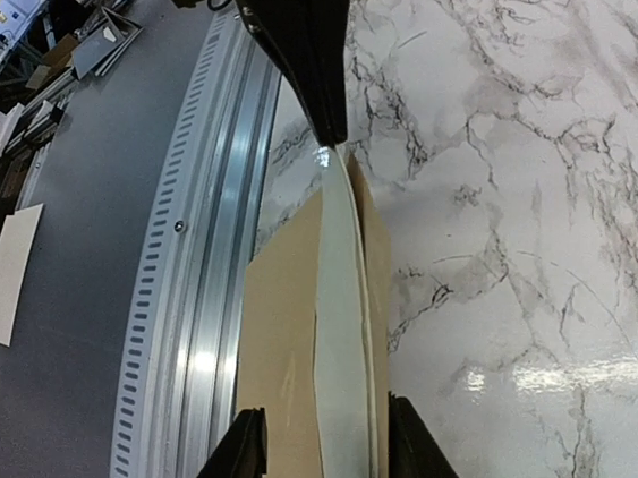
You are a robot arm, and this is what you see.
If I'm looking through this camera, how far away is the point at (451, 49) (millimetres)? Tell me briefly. Close to 262mm.
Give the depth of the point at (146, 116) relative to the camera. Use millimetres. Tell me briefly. Maybe 426mm.
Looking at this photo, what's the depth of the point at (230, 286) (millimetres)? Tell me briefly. Approximately 274mm.
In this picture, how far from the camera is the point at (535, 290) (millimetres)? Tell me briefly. Around 184mm.
